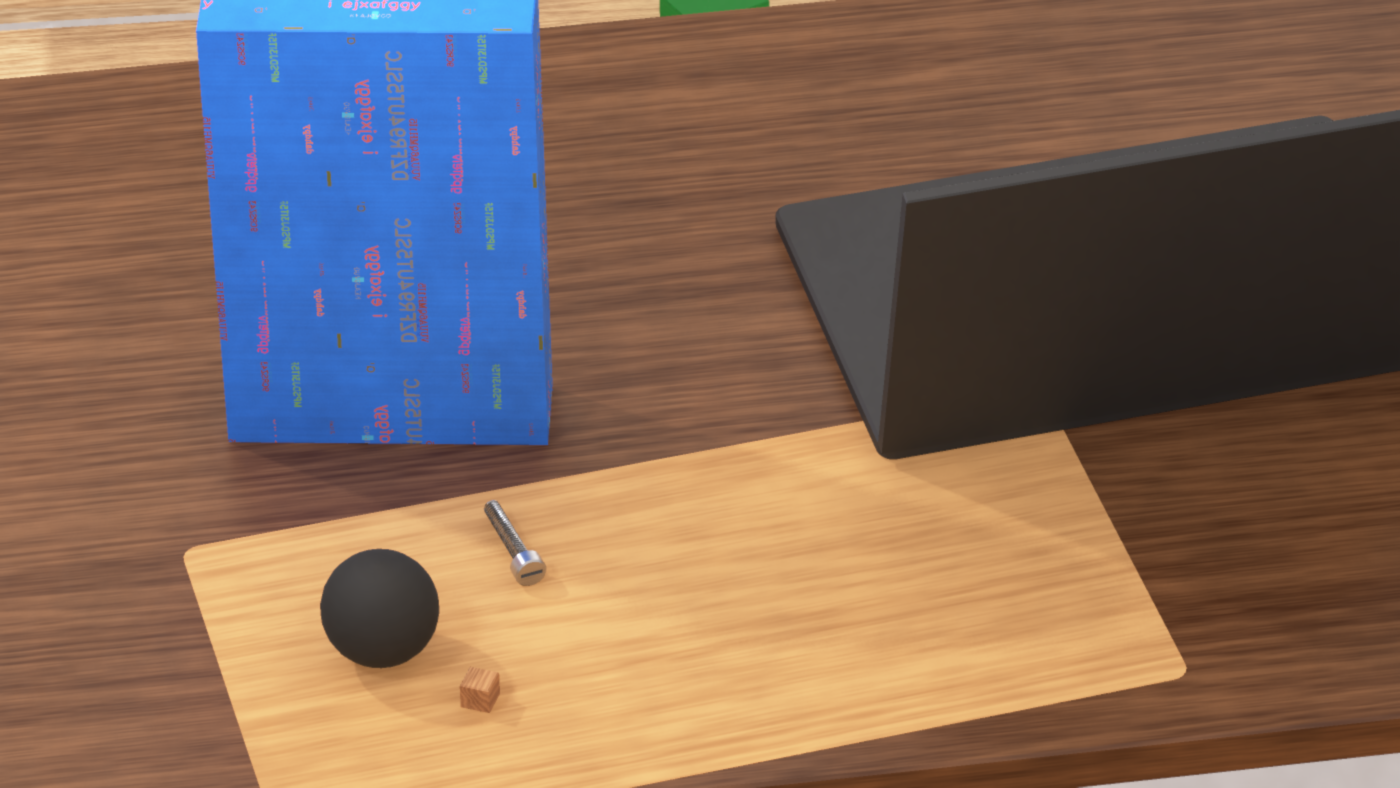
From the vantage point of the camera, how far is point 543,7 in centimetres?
502.7

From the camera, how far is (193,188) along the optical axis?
3849 millimetres

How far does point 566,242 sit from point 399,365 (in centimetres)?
22.3

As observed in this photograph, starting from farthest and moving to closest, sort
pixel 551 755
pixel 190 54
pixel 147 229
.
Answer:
pixel 190 54 > pixel 147 229 > pixel 551 755

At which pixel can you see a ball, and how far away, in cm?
(379, 608), 345.0 cm

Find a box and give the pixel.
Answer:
(378, 219)

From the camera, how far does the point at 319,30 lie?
11.375 feet

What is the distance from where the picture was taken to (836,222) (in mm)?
3793

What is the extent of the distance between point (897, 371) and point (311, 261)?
1.120 feet

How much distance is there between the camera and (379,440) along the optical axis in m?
3.65

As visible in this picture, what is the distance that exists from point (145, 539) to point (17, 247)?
0.971ft

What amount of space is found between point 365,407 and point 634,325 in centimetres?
19.3

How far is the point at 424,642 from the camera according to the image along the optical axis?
3473 millimetres

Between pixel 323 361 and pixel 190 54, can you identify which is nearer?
pixel 323 361

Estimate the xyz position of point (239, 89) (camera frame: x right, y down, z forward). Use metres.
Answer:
(-0.258, -0.171, 3.493)

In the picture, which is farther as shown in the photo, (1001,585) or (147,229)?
(147,229)

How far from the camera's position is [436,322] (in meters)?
3.59

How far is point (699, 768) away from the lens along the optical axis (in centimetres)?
342.5

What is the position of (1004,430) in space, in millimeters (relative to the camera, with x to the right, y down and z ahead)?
(178, 21, 3636)
